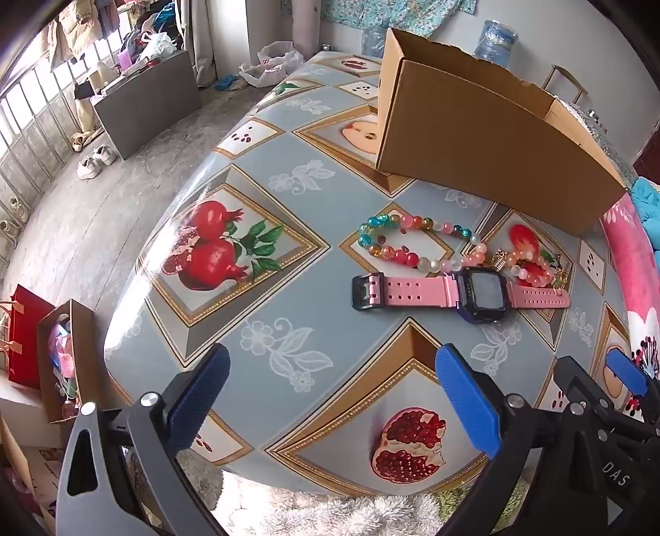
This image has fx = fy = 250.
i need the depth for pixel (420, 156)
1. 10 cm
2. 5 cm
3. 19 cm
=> 3
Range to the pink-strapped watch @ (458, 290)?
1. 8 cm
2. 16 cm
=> 2
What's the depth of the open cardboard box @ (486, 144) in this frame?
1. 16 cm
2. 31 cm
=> 1
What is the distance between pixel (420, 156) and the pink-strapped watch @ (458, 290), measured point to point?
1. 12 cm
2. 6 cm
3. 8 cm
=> 1
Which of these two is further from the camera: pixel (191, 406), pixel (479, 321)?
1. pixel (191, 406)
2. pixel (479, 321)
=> 2
